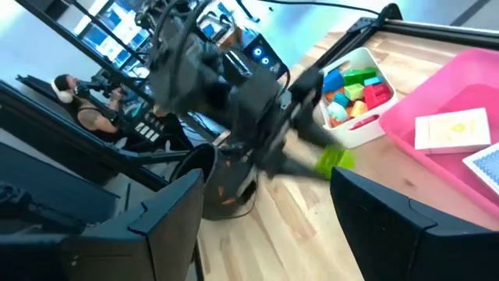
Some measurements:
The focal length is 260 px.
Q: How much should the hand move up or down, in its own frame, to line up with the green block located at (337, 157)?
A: 0.057 m down
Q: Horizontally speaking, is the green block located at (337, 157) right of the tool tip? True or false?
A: True
